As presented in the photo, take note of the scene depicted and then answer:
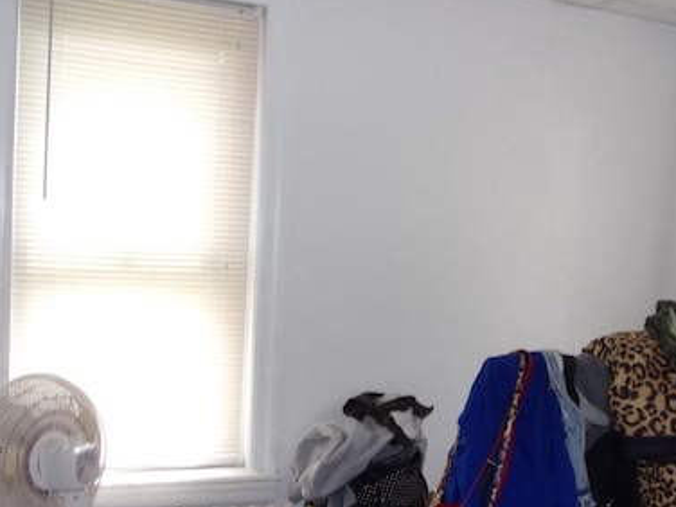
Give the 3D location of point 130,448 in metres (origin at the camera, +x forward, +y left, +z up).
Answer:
(2.77, 0.73, -0.69)

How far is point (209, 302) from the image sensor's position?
112 inches

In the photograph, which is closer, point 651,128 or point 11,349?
point 11,349

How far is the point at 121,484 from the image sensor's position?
2674 mm

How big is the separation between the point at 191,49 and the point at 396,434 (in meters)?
1.50

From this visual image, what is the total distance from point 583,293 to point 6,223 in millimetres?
2205

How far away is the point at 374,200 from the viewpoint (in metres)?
2.92

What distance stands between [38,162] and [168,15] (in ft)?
2.14

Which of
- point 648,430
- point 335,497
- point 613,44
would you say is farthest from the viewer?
point 613,44

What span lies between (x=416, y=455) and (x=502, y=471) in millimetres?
889

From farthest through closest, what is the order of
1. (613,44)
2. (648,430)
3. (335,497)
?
(613,44) → (335,497) → (648,430)

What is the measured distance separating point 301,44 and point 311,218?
611 mm

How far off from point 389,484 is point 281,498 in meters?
0.50

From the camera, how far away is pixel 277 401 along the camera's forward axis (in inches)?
111

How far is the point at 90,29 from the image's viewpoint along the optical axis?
8.81 feet

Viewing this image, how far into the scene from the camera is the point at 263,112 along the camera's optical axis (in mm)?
2789

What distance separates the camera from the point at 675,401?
6.04 feet

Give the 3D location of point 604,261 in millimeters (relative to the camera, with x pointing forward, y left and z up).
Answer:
(3252, -1163, -33)

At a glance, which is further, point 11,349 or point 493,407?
point 11,349

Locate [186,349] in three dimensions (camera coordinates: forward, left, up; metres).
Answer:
(2.82, 0.54, -0.35)

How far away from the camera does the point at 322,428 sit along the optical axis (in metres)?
2.68

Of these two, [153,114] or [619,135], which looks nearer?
[153,114]

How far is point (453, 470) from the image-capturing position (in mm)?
1921
